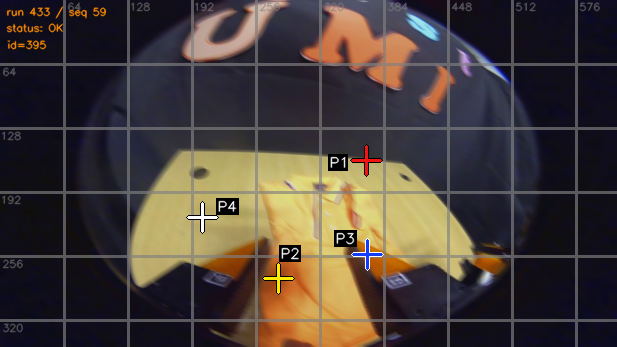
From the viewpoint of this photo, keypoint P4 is 28.5 cm away.
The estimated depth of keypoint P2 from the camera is 22.2 cm.
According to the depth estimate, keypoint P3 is 10.9 cm from the camera.
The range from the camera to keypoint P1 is 67.9 cm.
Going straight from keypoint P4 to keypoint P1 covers 67.6 cm.
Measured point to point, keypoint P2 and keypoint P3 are 20.3 cm apart.
